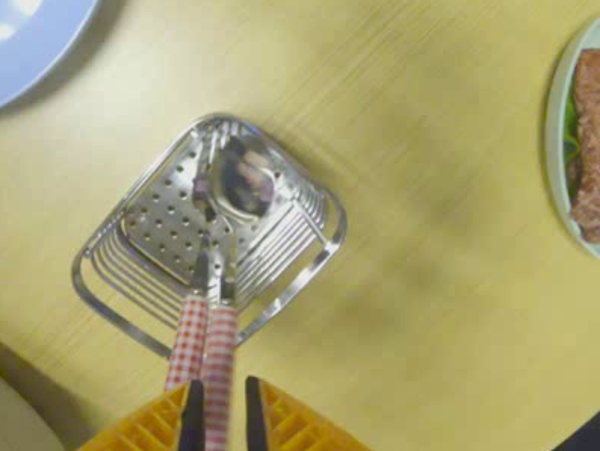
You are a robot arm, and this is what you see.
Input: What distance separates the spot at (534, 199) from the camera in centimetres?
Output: 31 cm.
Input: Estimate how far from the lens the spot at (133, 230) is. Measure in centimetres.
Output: 28 cm.
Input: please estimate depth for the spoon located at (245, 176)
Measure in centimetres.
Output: 27 cm.
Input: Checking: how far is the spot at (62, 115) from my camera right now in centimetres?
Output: 26 cm.
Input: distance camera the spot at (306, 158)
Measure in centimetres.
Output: 29 cm.
